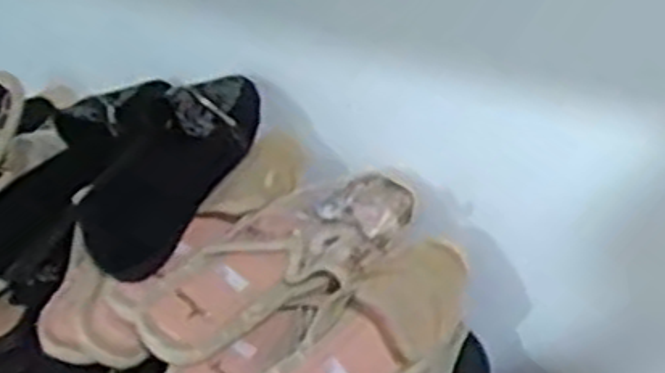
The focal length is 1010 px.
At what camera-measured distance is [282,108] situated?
2.771 ft

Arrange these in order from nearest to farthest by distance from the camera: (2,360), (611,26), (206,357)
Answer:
(206,357) → (2,360) → (611,26)

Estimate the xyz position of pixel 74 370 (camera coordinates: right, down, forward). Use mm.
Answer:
(-195, 139, 751)

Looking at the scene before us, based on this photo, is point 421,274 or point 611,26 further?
point 611,26

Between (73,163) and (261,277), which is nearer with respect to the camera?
(261,277)

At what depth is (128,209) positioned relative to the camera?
2.553ft

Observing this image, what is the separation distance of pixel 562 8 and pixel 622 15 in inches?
2.64

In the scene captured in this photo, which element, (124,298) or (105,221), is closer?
(124,298)

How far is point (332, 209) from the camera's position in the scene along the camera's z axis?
30.41 inches

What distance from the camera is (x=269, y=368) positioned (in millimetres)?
678

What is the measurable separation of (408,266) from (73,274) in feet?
0.852

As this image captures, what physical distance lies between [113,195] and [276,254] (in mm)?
144

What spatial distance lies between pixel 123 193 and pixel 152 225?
0.034 meters

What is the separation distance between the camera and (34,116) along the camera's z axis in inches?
35.83

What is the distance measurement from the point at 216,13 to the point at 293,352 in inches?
17.35

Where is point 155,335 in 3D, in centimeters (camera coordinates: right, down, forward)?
(-11.6, 9.8, 65.6)

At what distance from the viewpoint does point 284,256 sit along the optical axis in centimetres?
73.5

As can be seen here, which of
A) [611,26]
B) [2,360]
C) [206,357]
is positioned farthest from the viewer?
[611,26]

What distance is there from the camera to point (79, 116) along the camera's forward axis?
2.683ft

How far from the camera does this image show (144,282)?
704 mm

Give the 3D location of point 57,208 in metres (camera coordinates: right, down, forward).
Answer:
(-0.213, 0.017, 0.774)

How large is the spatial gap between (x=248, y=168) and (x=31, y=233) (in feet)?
0.577

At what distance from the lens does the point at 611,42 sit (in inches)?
44.90
